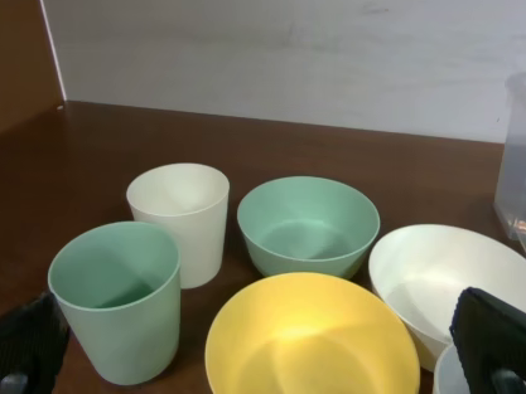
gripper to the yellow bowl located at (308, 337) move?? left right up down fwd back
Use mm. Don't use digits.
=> Thirty-two millimetres to the right, one hundred sixty-one millimetres down, one hundred thirty-five millimetres forward.
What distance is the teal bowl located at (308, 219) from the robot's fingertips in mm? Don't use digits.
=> Three hundred eighteen millimetres.
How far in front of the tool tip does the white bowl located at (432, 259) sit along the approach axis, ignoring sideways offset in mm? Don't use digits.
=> Two hundred three millimetres.
